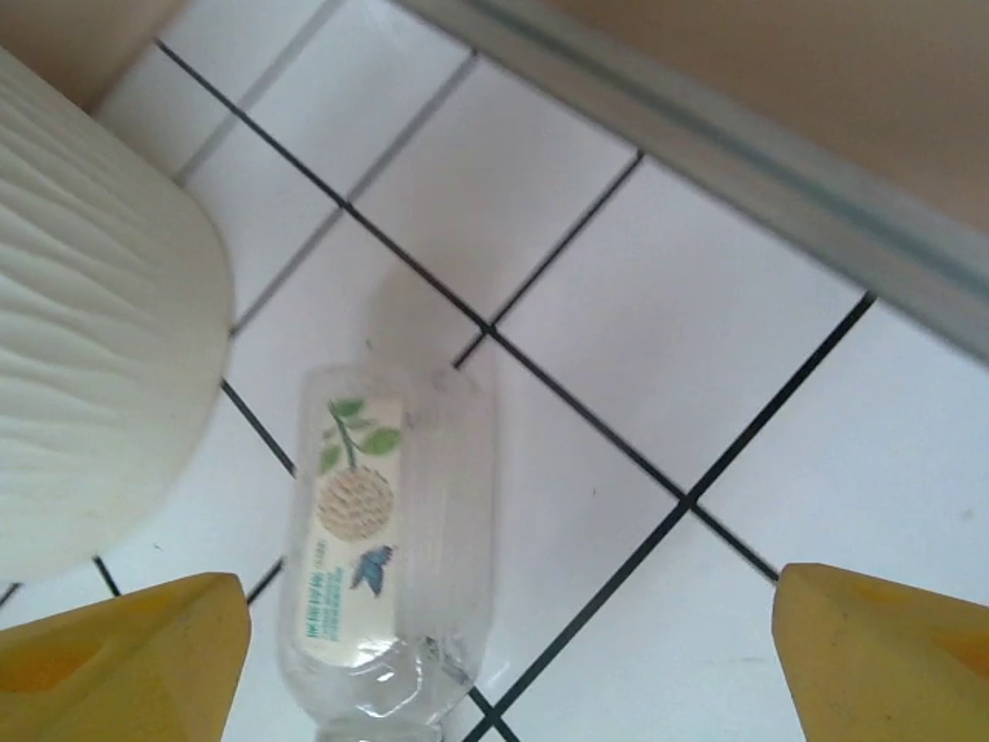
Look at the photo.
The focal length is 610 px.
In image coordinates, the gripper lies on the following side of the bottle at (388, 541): right.
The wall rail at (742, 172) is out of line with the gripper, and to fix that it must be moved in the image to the left.
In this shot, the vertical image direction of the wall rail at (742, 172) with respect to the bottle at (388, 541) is up.
